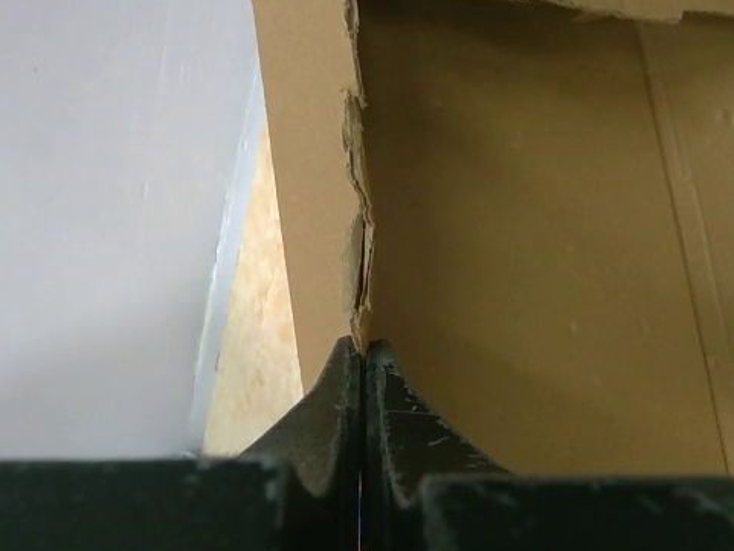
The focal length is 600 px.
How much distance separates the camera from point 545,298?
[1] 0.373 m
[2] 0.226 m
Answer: [2] 0.226 m
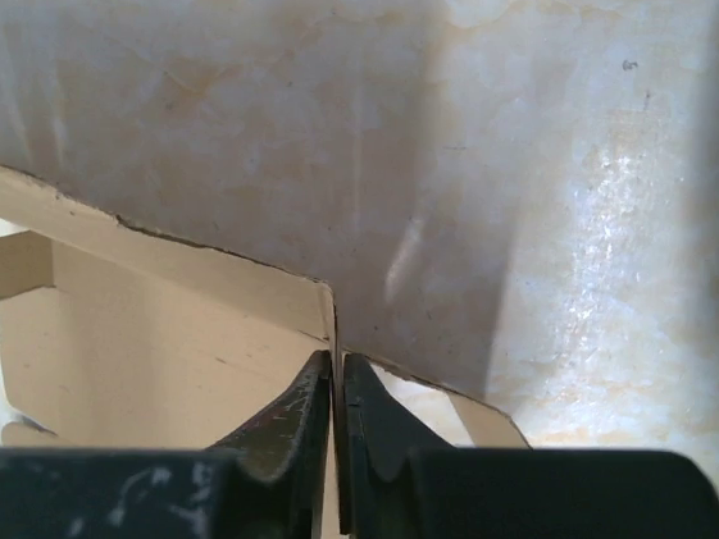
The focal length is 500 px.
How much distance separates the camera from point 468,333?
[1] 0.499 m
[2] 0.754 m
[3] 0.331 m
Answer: [3] 0.331 m
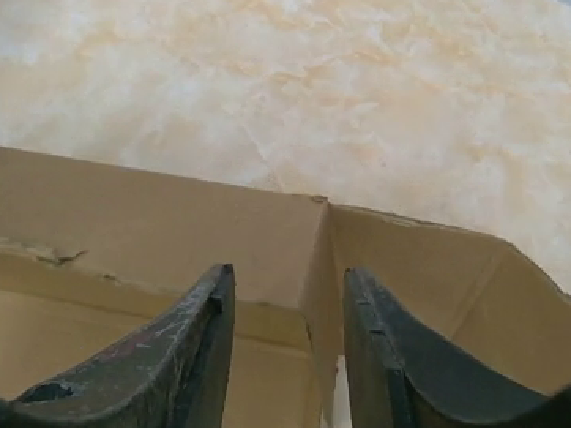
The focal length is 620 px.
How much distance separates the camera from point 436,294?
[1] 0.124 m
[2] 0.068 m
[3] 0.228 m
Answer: [3] 0.228 m
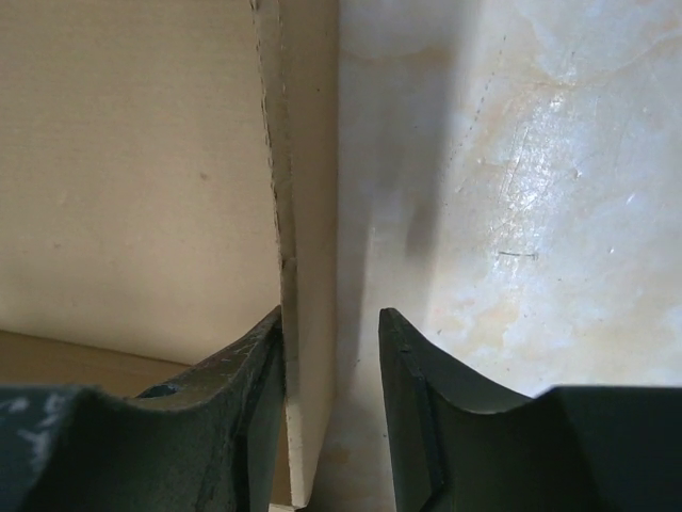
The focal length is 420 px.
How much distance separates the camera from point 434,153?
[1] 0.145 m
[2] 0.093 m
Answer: [1] 0.145 m
